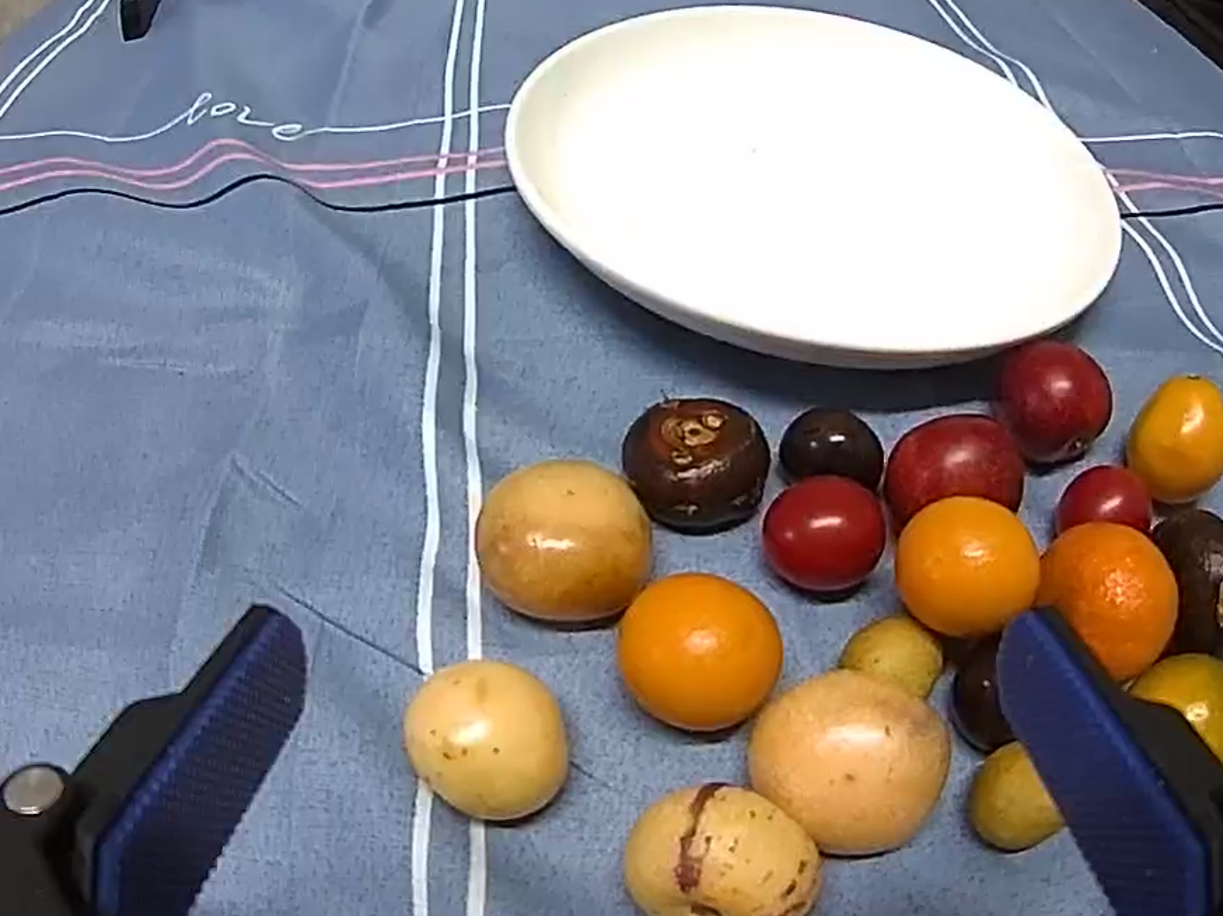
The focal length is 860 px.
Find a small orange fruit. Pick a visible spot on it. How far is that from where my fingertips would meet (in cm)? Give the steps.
Where the fingertips would meet: at (645, 591), depth ≈ 13.1 cm
Small orange fruit: at (699, 642), depth ≈ 18.6 cm
Ahead = object depth - fingertip depth = 18.6 - 13.1 = 5.5 cm
Right of the fingertips ≈ 1.2 cm
Down from the fingertips ≈ 2.7 cm
Distance = √(ahead² + right² + down²) = √(5.5² + 1.2² + 2.7²) = 6.2 cm
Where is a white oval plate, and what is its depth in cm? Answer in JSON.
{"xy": [807, 186], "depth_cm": 35.9}
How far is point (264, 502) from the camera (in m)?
0.237
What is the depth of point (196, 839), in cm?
7.3
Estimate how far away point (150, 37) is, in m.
0.471
